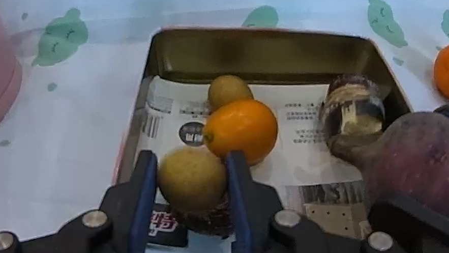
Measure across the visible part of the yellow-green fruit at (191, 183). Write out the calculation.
Actual span ~ 2.4 cm
Edges: (191, 147), (191, 212)
Span in the image = 212 - 147 = 65 px
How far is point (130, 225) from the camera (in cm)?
7.6
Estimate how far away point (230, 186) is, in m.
0.104
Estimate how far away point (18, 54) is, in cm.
25.0
